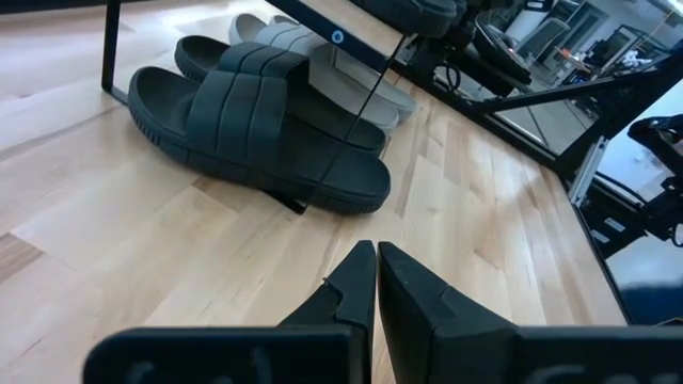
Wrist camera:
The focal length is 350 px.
| the spot at pixel 21,328 range from camera (m) | 0.15 |
| Euclidean distance the spot at pixel 180,211 to the spot at pixel 258,256 (m) | 0.06 |
| the spot at pixel 234,310 / the spot at pixel 169,98 distance (m) | 0.18 |
| the spot at pixel 21,328 to the spot at pixel 67,244 straight line (m) | 0.04 |
| closer to viewer the spot at pixel 169,98 vs the spot at pixel 180,211 | spot at pixel 180,211 |
| the spot at pixel 258,256 camera depth (m) | 0.22 |
| the spot at pixel 234,310 distance from viewpoint (m) | 0.19 |
| the spot at pixel 404,339 observed depth (m) | 0.07 |
